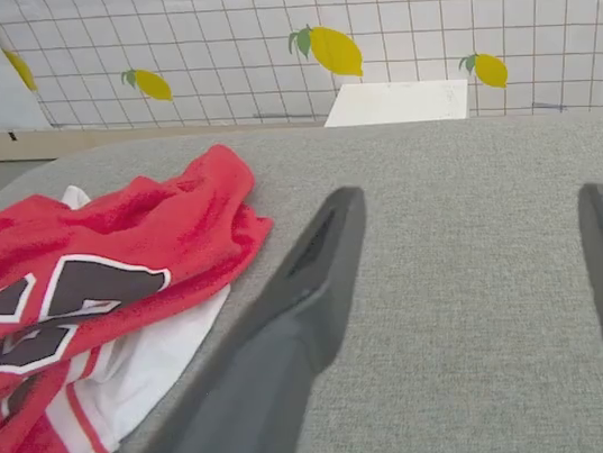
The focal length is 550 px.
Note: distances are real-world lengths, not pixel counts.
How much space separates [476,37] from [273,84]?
36.1 centimetres

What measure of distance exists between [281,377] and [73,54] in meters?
1.075

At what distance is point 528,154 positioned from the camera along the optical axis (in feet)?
1.119

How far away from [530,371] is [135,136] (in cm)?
101.3

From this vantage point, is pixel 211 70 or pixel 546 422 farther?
pixel 211 70

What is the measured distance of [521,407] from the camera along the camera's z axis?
215 mm

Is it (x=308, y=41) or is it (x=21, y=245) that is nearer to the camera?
(x=21, y=245)

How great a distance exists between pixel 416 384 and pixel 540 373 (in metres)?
0.053

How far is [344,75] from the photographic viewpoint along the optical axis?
3.032 ft

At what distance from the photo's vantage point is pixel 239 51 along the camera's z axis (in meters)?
0.943

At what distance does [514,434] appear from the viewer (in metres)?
0.209

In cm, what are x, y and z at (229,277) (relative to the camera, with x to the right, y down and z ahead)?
(-3.4, 2.4, 29.8)

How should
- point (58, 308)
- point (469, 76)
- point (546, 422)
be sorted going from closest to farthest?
point (546, 422)
point (58, 308)
point (469, 76)

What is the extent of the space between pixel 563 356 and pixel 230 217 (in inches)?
7.17

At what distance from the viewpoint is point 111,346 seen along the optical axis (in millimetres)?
269

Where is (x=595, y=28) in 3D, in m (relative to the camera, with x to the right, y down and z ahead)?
(0.449, -0.308, 0.747)

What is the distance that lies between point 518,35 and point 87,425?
0.776m

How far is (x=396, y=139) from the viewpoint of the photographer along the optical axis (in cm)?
39.3

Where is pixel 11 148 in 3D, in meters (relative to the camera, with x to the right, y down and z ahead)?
(-0.553, -0.159, 1.232)

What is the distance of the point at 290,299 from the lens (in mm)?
84

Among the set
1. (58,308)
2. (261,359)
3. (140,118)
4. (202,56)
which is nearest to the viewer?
(261,359)

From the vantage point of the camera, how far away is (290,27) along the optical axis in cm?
88.9

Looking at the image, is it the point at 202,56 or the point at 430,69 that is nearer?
the point at 430,69
